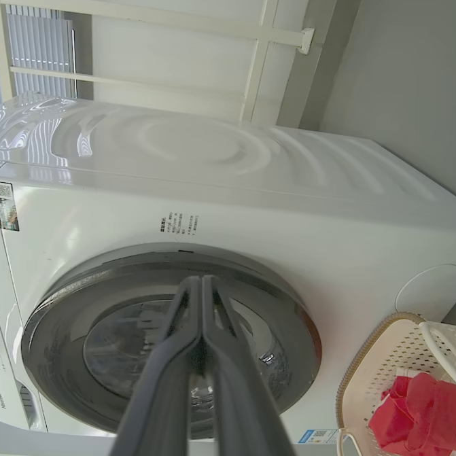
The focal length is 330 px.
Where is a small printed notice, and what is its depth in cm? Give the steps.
Position in the image: (177, 221)
Edges: (160, 222), (198, 224)
Apparent size = √((198 - 160)² + (224 - 222)²) = 38 px
True size ≈ 4.8 cm
Depth = focal length × true size / apparent size = 330 × 4.8 / 38 = 41.7 cm
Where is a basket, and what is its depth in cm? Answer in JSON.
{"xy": [412, 344], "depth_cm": 52.0}
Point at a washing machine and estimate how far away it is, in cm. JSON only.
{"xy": [83, 201], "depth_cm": 41.2}
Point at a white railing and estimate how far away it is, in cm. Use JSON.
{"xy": [268, 34], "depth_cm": 109.7}
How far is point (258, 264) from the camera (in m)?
0.449
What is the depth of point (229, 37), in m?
1.166
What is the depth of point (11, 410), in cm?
67.5
